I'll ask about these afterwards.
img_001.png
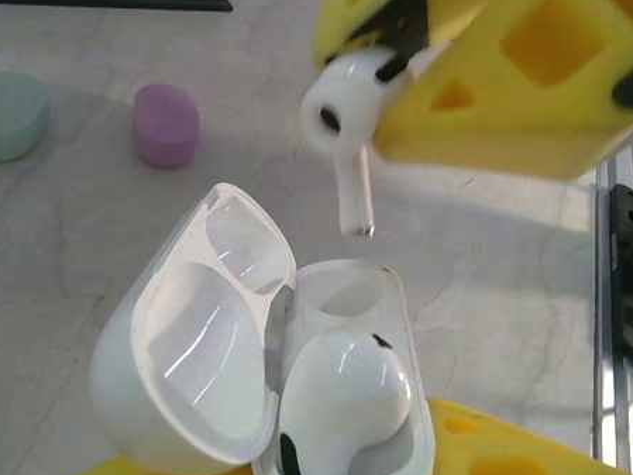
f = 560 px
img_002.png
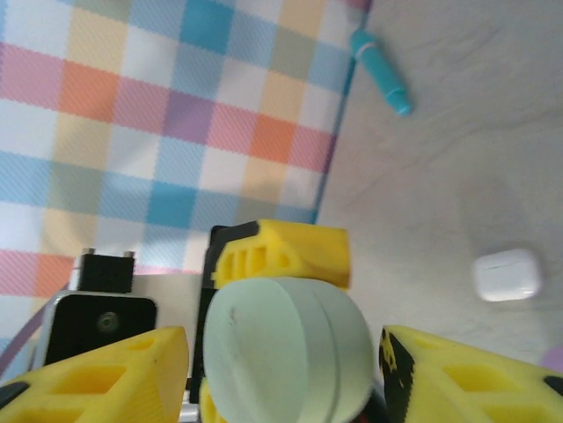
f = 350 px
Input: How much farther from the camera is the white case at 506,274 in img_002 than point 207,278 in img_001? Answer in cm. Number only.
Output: 24
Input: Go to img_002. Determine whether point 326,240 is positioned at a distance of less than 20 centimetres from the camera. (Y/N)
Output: Y
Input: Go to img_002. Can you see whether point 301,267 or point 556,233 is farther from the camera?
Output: point 556,233
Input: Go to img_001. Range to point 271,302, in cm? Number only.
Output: 8
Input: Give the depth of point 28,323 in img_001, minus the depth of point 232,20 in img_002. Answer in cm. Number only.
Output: -38
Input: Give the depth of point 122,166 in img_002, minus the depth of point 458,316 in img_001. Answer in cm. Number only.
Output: 30
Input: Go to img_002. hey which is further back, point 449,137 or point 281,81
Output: point 281,81
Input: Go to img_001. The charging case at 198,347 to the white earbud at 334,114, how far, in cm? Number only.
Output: 4
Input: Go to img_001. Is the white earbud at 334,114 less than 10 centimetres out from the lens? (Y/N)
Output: Y
